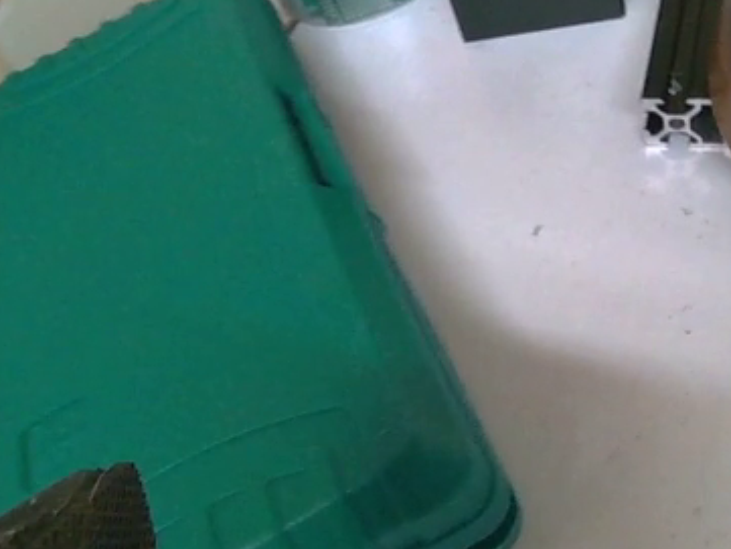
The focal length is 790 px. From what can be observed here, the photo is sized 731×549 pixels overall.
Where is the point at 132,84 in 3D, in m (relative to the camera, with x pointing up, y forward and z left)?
(0.061, 0.260, 0.073)

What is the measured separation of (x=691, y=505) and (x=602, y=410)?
0.101 feet

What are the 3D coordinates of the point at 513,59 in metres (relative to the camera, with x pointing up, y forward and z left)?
(0.075, 0.269, -0.051)

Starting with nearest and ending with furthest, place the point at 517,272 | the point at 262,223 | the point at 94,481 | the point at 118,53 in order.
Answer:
the point at 94,481
the point at 262,223
the point at 517,272
the point at 118,53

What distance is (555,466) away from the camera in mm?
187

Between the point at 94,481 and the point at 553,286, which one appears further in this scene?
the point at 553,286

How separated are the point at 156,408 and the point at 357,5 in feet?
0.603

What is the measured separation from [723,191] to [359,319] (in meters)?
0.112

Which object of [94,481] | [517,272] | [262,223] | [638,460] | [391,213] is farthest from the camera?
[391,213]

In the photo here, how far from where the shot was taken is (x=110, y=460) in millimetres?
182

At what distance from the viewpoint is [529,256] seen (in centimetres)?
22.3

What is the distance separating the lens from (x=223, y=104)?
0.770 feet

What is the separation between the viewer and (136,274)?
0.210m

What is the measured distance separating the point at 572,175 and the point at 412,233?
2.04 inches

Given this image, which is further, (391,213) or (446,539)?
(391,213)

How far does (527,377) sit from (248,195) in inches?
3.39

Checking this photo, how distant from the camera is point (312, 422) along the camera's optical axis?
164 mm

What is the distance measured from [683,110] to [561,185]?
1.62 inches

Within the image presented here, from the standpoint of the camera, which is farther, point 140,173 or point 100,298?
point 140,173

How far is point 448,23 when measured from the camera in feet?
0.957

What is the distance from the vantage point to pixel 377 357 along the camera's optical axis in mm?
167

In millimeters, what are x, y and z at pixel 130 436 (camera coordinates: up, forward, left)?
(-35, 183, 51)

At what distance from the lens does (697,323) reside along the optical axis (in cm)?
19.2
